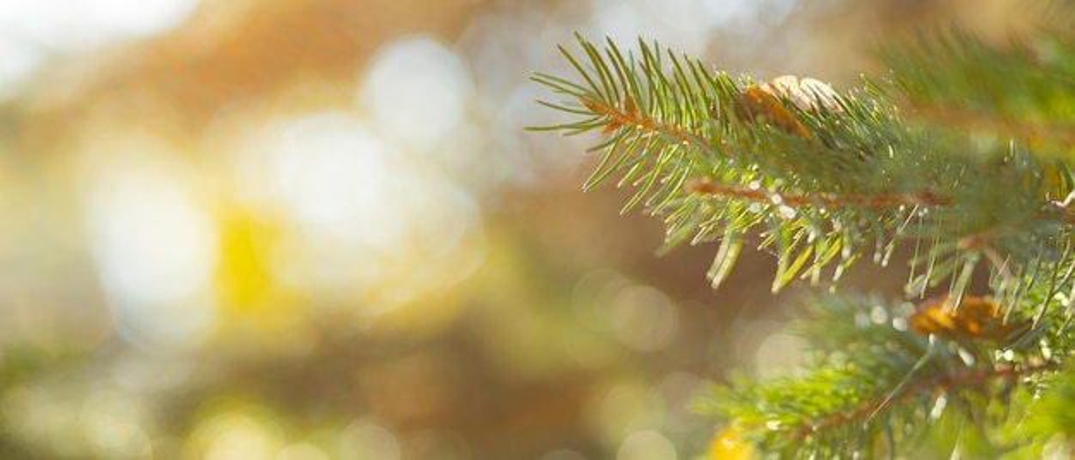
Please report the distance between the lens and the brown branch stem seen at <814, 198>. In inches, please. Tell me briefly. Approximately 18.3 inches.
